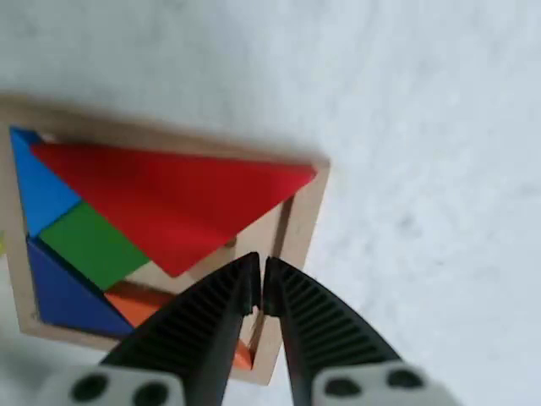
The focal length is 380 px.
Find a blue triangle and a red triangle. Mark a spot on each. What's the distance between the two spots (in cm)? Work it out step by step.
Blue triangle: at (47, 198), depth ≈ 13.9 cm
Red triangle: at (179, 206), depth ≈ 13.5 cm
Gap across the image ≈ 4.9 cm
Depth gap = 13.9 - 13.5 = 0.4 cm
Distance = sqrt(gap across the image^2 + depth gap^2) = sqrt(4.9^2 + 0.4^2) = 4.9 cm
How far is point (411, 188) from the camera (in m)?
0.137
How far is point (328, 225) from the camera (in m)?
0.147
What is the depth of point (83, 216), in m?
0.141
